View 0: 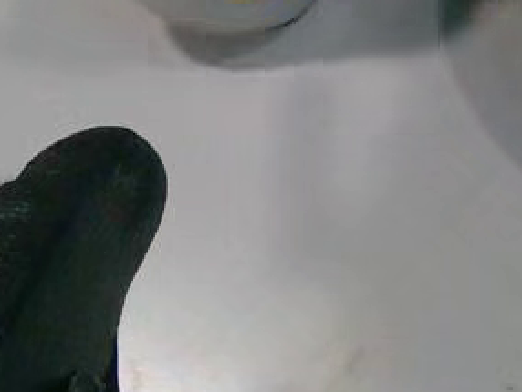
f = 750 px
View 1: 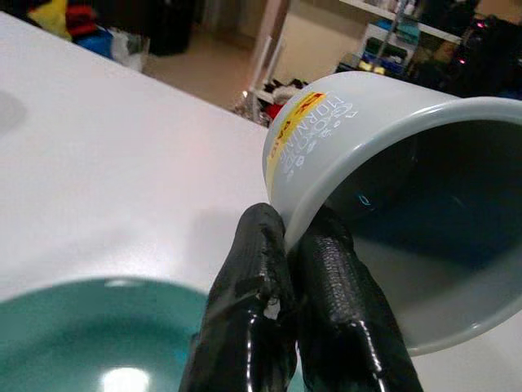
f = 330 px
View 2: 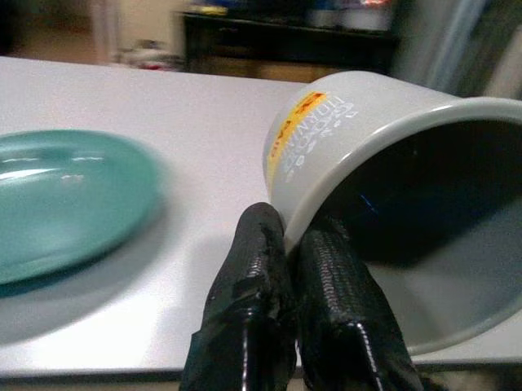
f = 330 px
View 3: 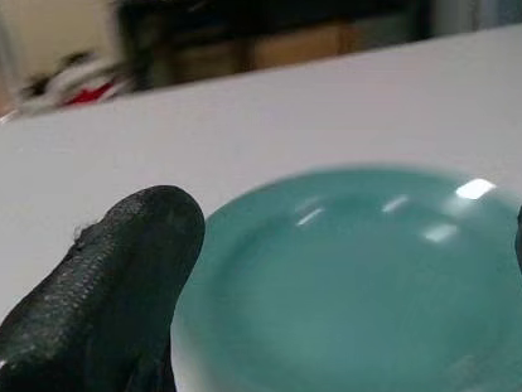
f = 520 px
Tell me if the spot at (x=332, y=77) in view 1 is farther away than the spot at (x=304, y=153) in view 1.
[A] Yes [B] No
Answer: A
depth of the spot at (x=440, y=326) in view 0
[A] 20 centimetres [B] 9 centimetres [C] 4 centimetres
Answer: A
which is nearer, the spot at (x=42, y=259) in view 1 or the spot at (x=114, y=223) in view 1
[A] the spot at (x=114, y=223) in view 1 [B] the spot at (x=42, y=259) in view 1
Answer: B
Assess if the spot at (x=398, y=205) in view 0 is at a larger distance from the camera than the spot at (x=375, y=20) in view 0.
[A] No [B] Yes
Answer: A
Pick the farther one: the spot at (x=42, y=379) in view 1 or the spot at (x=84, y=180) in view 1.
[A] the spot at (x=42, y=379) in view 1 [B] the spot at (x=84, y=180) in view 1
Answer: B
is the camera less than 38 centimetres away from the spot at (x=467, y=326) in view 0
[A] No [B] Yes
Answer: B
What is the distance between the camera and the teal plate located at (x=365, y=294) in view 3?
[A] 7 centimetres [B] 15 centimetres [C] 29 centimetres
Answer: C
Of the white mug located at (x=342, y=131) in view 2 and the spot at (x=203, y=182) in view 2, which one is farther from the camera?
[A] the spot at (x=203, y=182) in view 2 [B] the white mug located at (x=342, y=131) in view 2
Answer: A
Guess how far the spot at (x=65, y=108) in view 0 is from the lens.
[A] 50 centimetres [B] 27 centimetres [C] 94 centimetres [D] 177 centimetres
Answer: B
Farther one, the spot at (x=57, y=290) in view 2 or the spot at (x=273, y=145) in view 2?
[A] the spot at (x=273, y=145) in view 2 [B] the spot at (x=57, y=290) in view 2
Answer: B
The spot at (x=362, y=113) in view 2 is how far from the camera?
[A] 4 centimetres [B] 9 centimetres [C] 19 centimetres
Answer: B
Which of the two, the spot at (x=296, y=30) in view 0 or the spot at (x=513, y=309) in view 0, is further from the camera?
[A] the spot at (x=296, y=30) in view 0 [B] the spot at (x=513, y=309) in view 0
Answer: A
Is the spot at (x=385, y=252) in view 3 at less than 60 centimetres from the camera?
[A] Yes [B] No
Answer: A
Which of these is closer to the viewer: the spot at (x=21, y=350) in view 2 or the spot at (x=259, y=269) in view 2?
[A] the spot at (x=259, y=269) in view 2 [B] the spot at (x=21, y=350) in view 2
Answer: A
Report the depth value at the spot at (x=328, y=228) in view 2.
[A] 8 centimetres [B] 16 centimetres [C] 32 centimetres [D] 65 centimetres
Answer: A
